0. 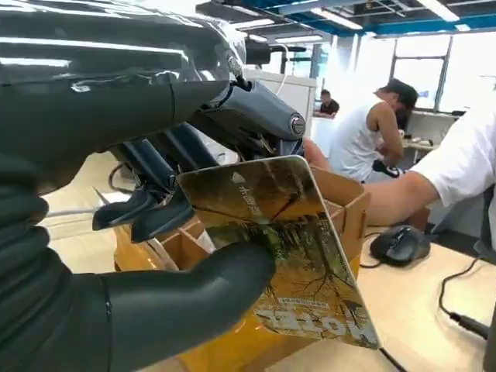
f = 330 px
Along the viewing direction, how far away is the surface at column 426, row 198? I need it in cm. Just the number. 60.7
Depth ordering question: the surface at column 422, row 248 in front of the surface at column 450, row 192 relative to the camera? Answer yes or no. Yes
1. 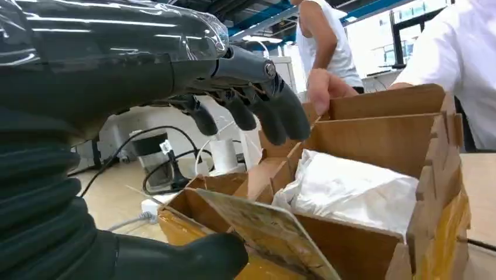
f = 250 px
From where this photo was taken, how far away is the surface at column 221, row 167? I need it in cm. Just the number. 51.4
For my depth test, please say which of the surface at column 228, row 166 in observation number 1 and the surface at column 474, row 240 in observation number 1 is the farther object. surface at column 228, row 166 in observation number 1
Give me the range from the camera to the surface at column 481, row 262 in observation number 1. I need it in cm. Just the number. 19.9
